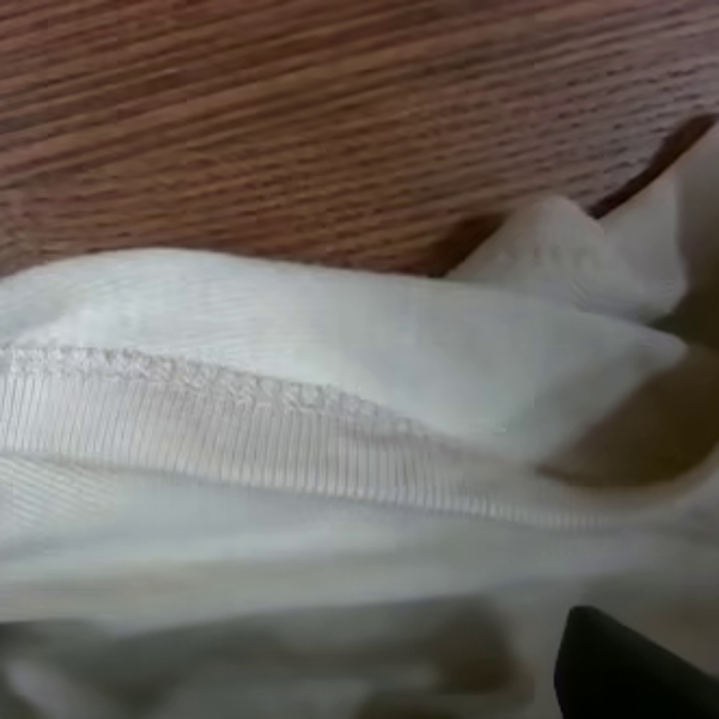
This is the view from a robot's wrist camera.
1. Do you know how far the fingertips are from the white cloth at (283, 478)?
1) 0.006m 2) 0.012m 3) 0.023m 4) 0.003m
3
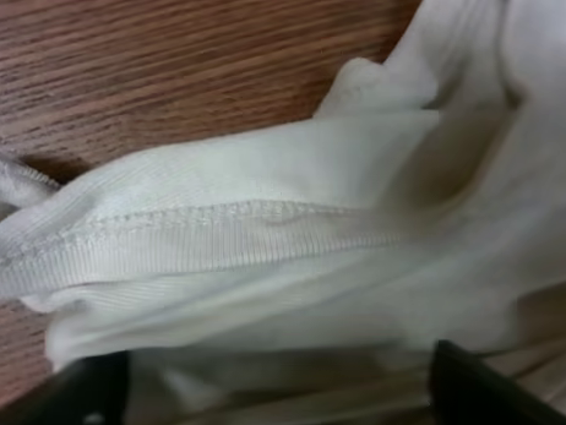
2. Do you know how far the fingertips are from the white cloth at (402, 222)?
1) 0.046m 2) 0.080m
1
